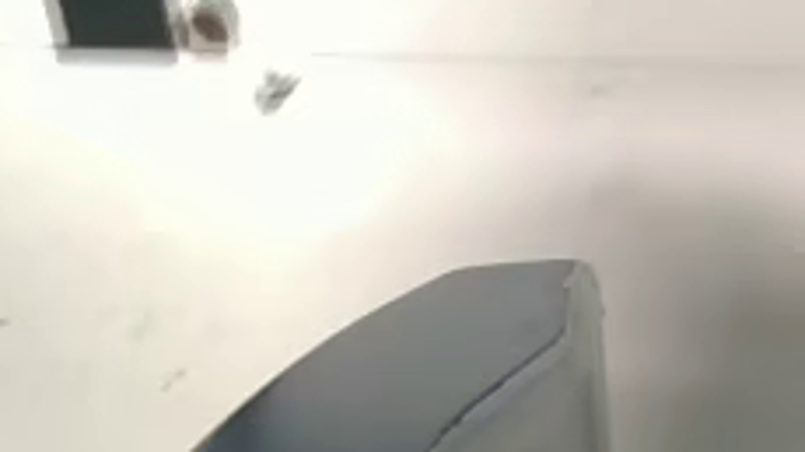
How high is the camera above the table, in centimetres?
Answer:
The camera is at 21.1 cm.
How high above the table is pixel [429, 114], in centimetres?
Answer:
Its height is 0.0 cm.
